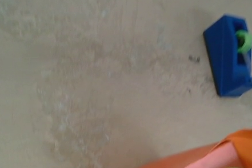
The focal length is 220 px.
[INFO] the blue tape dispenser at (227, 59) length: 0.159 m.
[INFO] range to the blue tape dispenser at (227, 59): 0.427 m.
